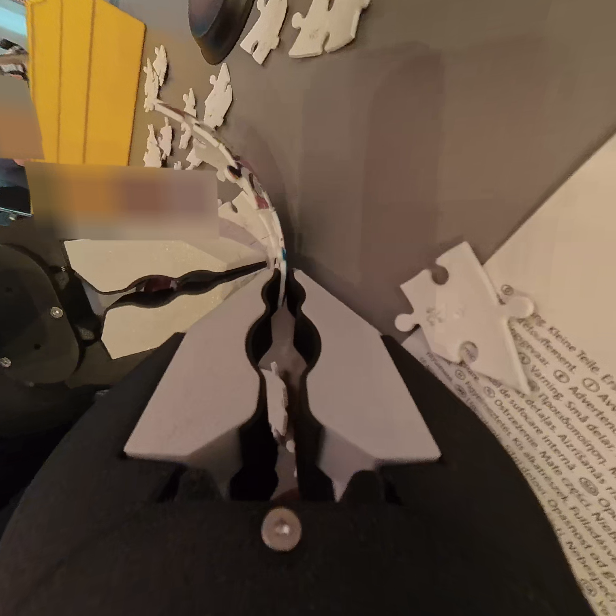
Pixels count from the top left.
Prompt: Camera distance of the spot at (156, 125)?
Response: ~31.6cm

Prompt: What's the depth of the spot at (37, 34) in this frame?
Response: ~29.1cm

Prompt: Could you estimate how far the spot at (380, 445) is from the camera?
Response: ~6.8cm

Prompt: Camera-wise, the spot at (526, 364) or the spot at (37, 256), which is closer?
Response: the spot at (526, 364)

Prompt: the camera and the spot at (251, 312) less than 19cm apart? (yes/no)
Response: yes

Prompt: Tell me how far it is between the spot at (251, 312) and the spot at (156, 125).
Response: ~31.3cm

Prompt: camera to the spot at (496, 360) distance pls
Response: ~8.8cm

